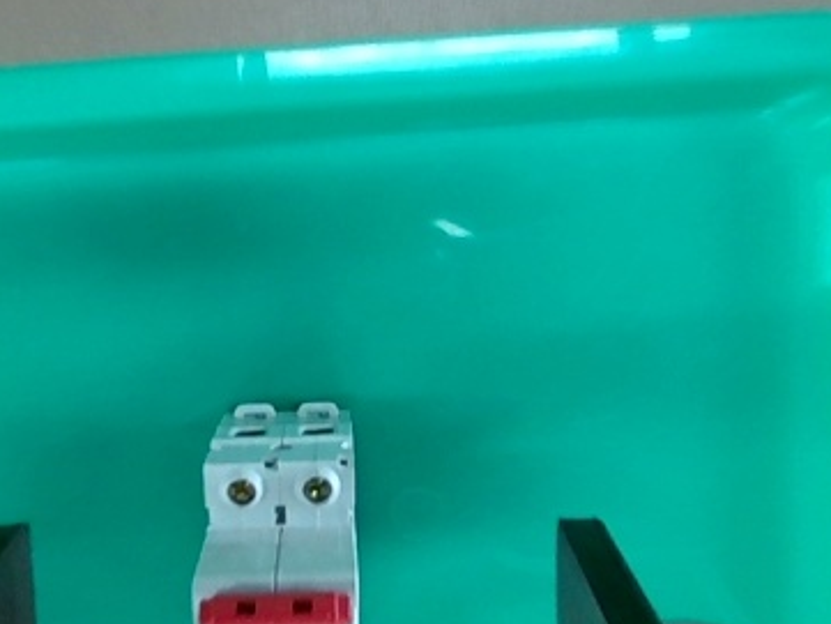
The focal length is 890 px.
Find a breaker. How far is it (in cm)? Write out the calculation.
Position in the image: (284, 576)
Opposite edges: (194, 582), (357, 582)
Apparent size = 357 - 194 = 163 px
True size ≈ 3.5 cm
Distance from the camera = focal length · true size / apparent size = 890 · 3.5 / 163 = 19.1 cm
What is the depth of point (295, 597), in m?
0.186
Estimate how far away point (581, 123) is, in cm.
23.9
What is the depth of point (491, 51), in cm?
21.0
